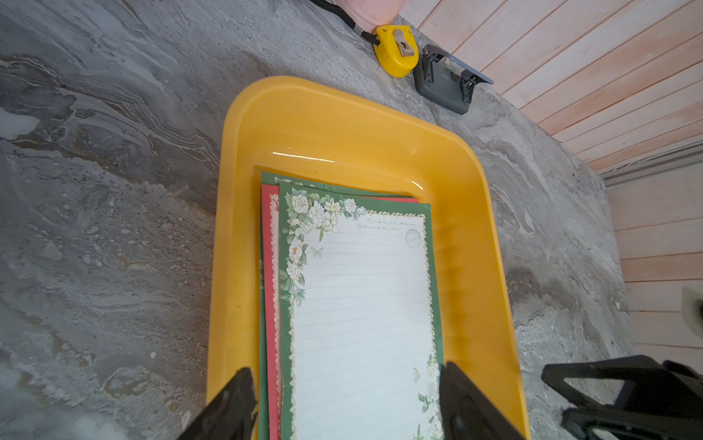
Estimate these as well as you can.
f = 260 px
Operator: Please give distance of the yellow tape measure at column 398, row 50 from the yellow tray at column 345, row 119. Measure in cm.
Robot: 16.4
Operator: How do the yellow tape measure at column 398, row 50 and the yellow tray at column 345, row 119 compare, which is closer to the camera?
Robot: yellow tray
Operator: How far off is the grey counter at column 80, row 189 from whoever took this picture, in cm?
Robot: 16.0
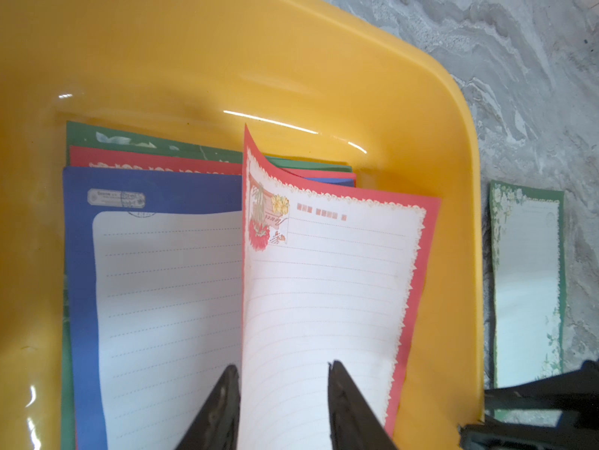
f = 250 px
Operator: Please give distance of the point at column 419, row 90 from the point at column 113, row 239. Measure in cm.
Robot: 17.9
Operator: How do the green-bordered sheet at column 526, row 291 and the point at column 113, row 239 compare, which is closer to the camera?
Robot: point at column 113, row 239
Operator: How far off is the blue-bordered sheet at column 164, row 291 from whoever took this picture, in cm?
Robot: 12.9
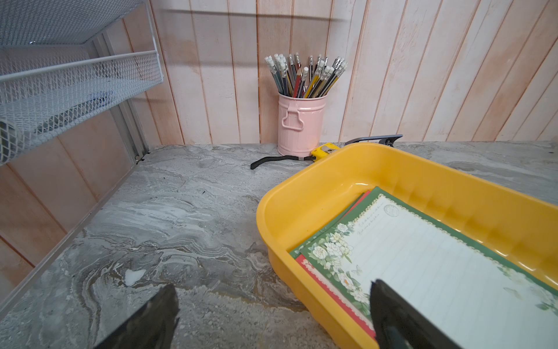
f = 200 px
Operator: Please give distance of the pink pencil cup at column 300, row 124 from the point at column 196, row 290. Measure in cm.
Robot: 28.4
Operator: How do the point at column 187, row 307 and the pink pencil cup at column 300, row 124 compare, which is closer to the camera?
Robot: point at column 187, row 307
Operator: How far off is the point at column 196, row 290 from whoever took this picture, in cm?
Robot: 19.5
